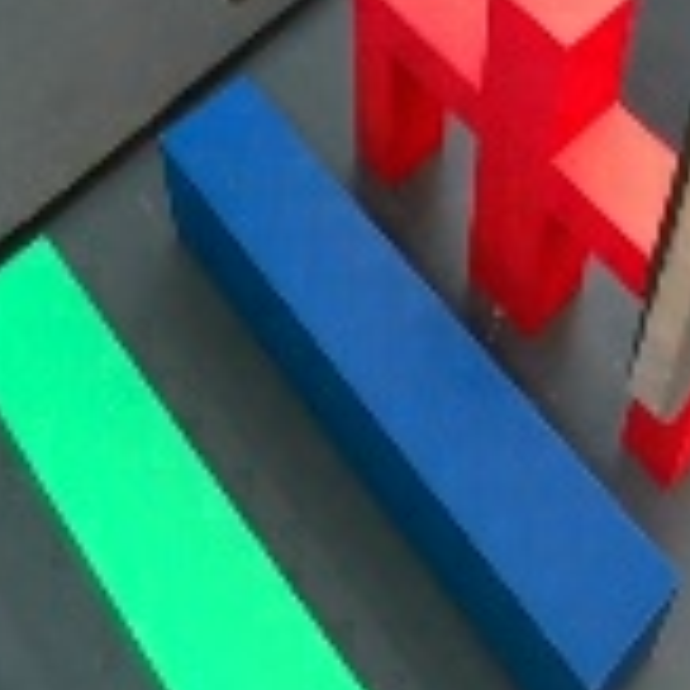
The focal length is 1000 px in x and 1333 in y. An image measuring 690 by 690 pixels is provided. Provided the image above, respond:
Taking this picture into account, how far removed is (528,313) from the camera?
340 mm

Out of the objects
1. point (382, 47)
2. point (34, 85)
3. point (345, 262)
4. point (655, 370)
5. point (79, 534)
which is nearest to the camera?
point (655, 370)

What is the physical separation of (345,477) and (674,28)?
0.173m

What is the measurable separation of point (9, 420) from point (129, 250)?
90 mm

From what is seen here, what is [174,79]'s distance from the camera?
393 millimetres

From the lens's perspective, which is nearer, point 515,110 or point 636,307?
point 515,110

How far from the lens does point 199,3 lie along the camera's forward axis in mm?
397

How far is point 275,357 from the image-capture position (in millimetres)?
342

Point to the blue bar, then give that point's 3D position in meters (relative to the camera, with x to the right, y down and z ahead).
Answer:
(420,395), at (0.023, 0.011, 0.292)

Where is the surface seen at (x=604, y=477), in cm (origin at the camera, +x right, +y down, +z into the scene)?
(8.5, 3.2, 32.0)

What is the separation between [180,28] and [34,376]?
0.460 feet

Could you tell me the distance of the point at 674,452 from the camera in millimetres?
305

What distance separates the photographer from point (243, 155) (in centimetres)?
33.9

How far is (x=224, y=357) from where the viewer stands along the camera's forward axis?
1.138 feet

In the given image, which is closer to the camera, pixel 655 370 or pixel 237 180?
pixel 655 370

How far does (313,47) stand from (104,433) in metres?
0.178

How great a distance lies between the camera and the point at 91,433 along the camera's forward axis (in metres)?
0.291

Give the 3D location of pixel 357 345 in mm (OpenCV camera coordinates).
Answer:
(4, 0, 301)
